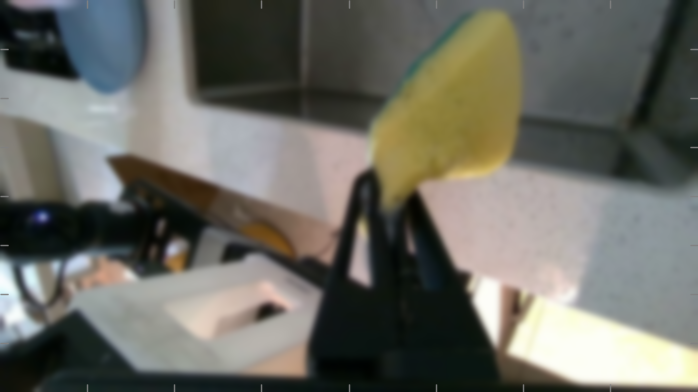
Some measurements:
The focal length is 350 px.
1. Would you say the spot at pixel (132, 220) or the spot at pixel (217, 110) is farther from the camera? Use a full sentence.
As for the spot at pixel (132, 220) and the spot at pixel (217, 110), the farther away is the spot at pixel (132, 220).
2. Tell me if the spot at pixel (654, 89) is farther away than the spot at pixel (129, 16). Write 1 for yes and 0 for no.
0
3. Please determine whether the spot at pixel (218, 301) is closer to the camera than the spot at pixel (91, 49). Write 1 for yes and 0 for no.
1
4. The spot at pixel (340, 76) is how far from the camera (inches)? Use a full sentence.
Measured from the camera, the spot at pixel (340, 76) is 22.3in away.
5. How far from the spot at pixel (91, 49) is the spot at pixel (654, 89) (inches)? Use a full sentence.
The distance of the spot at pixel (654, 89) from the spot at pixel (91, 49) is about 28.7in.
